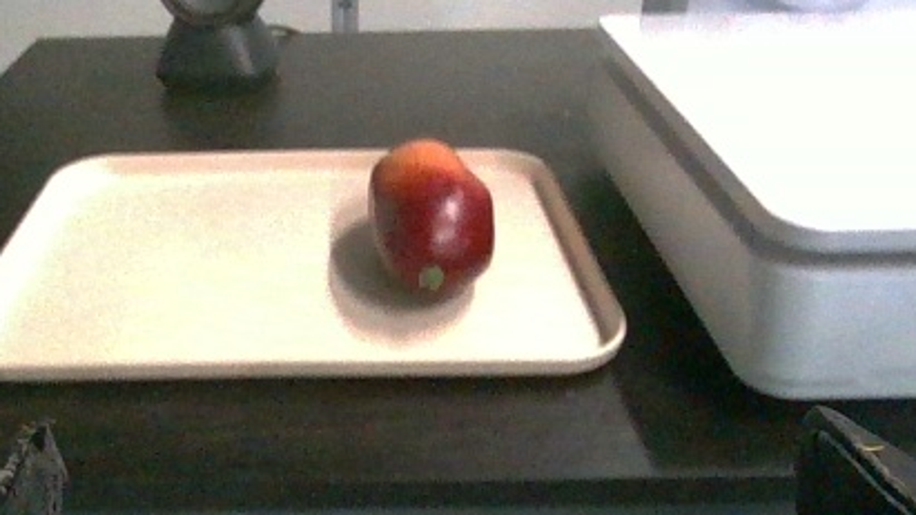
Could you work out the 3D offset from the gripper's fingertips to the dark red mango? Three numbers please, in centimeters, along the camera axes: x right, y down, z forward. [3.1, -4.6, 31.1]
